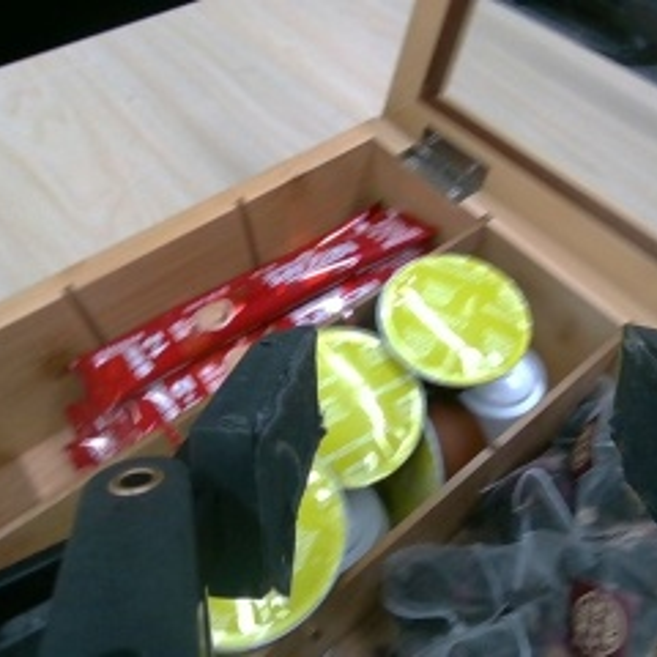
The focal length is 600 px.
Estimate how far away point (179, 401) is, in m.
0.210
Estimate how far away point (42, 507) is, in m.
0.162
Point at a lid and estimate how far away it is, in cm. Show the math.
Location: (370, 390)
Edge pixels: (370, 335), (370, 483)
Apparent span = 483 − 335 = 148 px
True span ≈ 4.9 cm
Distance = focal length × true span / apparent span = 600 × 4.9 / 148 = 19.9 cm
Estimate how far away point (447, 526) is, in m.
0.187
